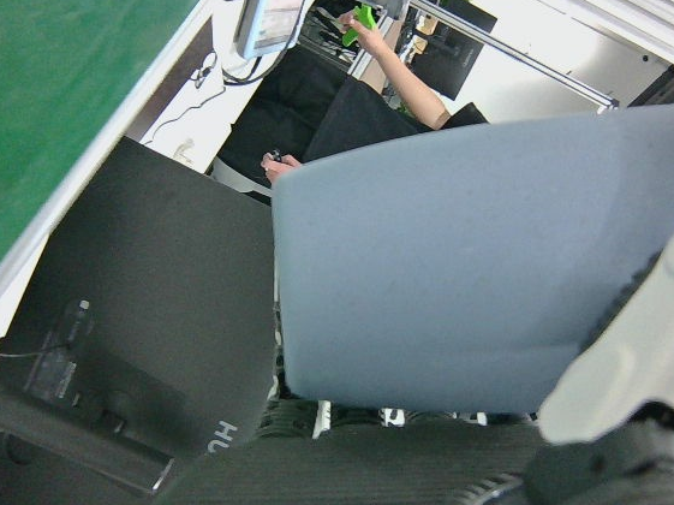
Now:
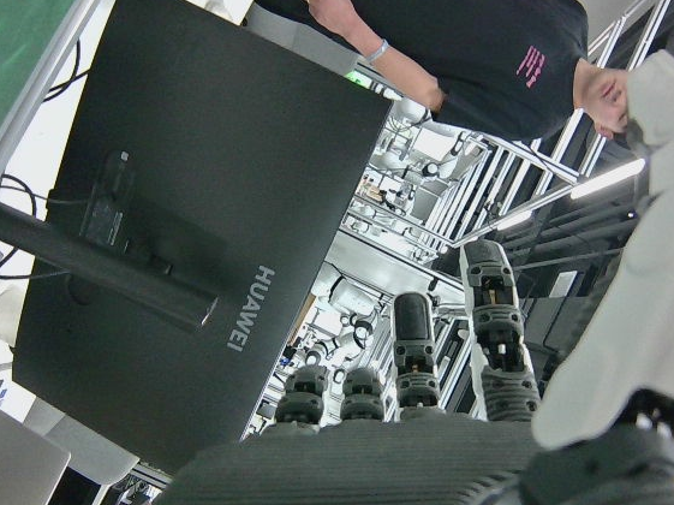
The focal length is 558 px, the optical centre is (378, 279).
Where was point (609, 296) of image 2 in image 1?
on the gripper
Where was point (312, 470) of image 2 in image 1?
on the gripper
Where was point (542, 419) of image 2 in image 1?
on the gripper
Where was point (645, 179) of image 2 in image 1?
on the gripper
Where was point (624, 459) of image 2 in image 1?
on the gripper
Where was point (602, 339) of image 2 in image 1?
on the gripper
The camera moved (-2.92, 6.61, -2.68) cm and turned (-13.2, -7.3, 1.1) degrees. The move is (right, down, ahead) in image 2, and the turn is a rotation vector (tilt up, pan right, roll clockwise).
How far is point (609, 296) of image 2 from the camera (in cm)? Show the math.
Same point in image 1: it moves with the camera, so can't triangulate
Depth by eye ≈ 8.0 cm
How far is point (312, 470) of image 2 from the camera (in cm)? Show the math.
Same point in image 1: it moves with the camera, so can't triangulate
Depth by eye ≈ 8.4 cm
